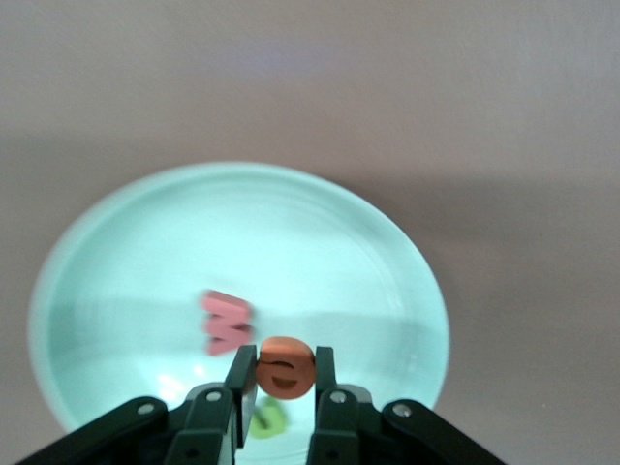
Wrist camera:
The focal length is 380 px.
### Checking: how far is the green plate at pixel column 126, row 241 from my camera right now? A rough figure will do.
Around 18 cm.

### Please estimate how far the green plate at pixel column 126, row 241 lies from point column 485, row 395. A rough figure will do.
Looks like 22 cm.

### Compute the depth of point column 480, row 152 in camera coordinates. A rough figure will do.
About 18 cm.

### Estimate how far from the lens point column 472, row 297 is. A rough figure will do.
It's about 20 cm away.

### How far does the camera sit from point column 485, row 395? A rough figure will do.
Around 23 cm.

### What's the camera depth reading for point column 418, row 16? A rough figure will do.
16 cm, roughly.

### How much distance separates the camera from point column 119, row 87? A rough figure will do.
Depth: 16 cm.

